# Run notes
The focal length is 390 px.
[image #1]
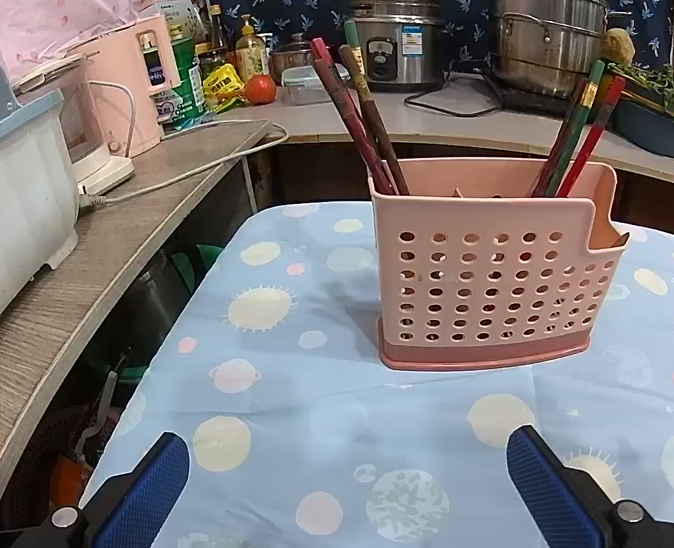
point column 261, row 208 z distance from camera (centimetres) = 86
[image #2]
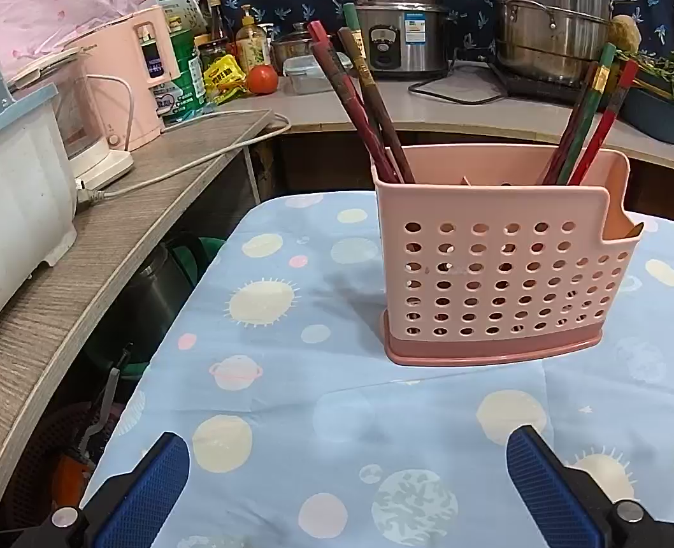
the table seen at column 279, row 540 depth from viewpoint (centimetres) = 19
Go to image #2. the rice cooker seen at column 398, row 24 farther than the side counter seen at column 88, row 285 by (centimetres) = 43
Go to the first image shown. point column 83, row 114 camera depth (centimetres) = 51
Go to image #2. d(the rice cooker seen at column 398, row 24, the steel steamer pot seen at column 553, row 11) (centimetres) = 34
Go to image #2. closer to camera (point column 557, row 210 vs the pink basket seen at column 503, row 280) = point column 557, row 210
